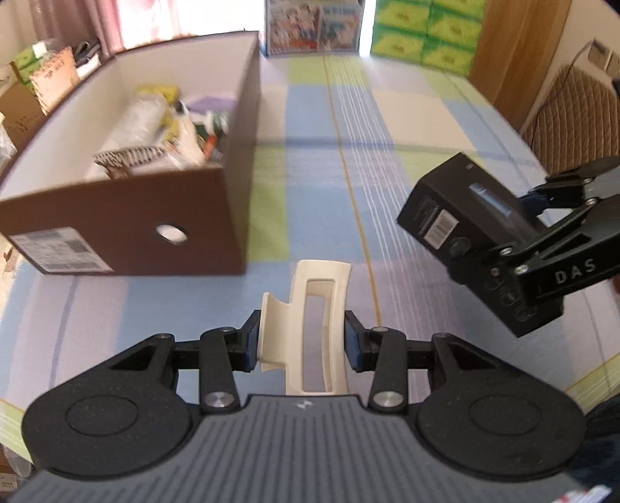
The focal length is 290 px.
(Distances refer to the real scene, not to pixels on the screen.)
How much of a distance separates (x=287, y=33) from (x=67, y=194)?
55.0 centimetres

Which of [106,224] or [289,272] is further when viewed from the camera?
[289,272]

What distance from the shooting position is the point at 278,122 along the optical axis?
0.386 meters

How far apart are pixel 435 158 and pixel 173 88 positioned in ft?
1.319

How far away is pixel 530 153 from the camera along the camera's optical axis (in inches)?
15.00

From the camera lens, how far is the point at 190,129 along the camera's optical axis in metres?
0.320

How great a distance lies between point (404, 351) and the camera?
0.085 metres

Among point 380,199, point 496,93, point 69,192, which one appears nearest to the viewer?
point 69,192

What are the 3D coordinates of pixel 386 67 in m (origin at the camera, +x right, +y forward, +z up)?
(0.173, 0.522, 0.392)

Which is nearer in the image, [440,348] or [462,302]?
[440,348]

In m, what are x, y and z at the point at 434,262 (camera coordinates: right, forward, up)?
(0.123, 0.261, -0.013)

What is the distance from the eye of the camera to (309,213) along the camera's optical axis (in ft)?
0.963

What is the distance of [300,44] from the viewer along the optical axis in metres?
0.509

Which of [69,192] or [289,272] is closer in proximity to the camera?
[69,192]

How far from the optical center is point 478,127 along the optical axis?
40.9cm

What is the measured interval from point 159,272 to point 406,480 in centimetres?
25.1

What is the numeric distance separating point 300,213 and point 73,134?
33.8cm

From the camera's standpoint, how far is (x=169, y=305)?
232mm

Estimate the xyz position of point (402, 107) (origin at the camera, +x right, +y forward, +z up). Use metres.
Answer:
(0.158, 0.422, 0.235)

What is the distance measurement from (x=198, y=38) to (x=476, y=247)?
429 mm

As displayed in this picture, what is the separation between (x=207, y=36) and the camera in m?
0.316

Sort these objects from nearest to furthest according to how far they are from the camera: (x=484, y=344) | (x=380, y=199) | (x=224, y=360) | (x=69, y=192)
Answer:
(x=224, y=360) < (x=69, y=192) < (x=484, y=344) < (x=380, y=199)

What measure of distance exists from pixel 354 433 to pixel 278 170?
0.310m
